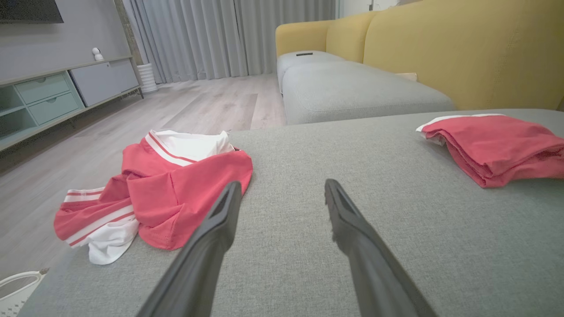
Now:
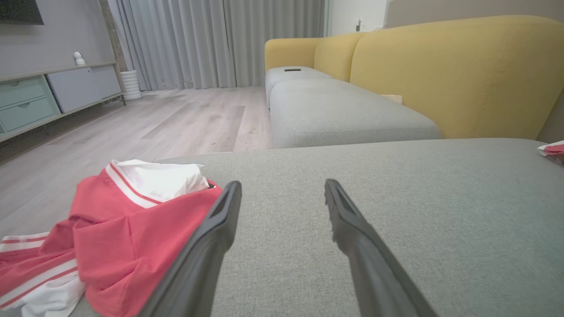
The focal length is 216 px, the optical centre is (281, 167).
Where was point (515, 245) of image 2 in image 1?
[517, 192]
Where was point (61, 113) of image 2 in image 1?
[85, 107]
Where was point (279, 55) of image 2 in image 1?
[290, 40]
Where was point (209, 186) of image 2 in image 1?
[235, 149]
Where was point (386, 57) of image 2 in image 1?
[400, 35]
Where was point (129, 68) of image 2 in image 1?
[145, 62]
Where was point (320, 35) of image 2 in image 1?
[332, 17]
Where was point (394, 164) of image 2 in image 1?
[405, 131]
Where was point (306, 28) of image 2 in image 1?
[317, 12]
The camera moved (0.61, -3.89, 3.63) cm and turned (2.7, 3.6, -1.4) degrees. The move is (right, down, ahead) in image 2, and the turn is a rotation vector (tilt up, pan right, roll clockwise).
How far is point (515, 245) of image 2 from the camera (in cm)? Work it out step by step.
Same point in image 1: (517, 192)
Lens distortion: too large to triangulate
Estimated depth ≈ 23.4 cm
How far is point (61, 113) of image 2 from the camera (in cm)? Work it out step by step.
Same point in image 1: (85, 107)
Lens distortion: too large to triangulate
Estimated depth ≈ 173.7 cm
